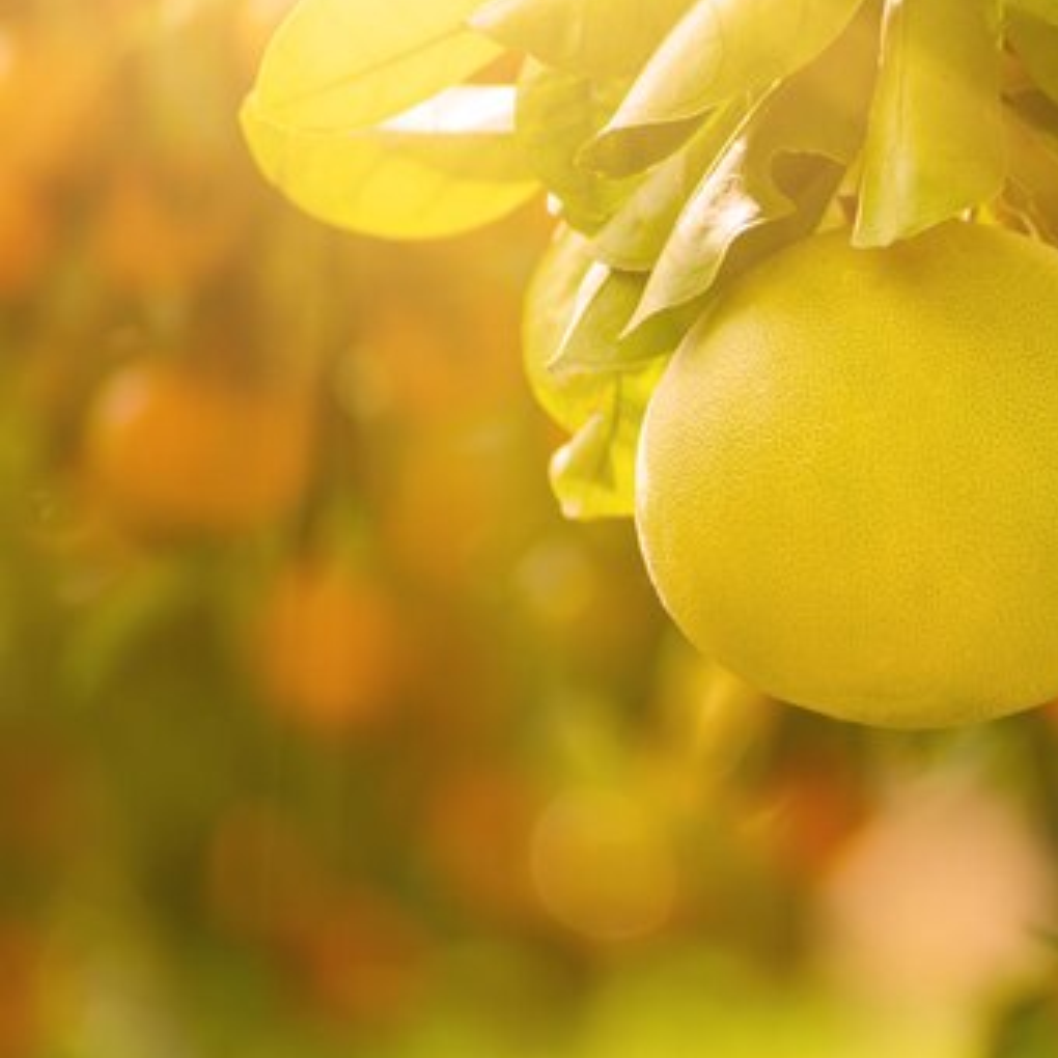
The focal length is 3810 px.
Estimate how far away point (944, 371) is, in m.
0.933
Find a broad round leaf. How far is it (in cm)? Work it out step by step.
Location: (399, 166)
Edges: (259, 166), (524, 166)
Size in pixels = 524 − 259 = 265 px
Real size ≈ 7.2 cm
Depth = focal length × real size ÷ size in pixels = 3810 × 7.2 ÷ 265 = 103.5 cm
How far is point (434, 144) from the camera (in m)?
1.025
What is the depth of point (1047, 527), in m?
0.938
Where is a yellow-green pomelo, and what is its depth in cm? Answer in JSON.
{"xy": [916, 474], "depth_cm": 92.5}
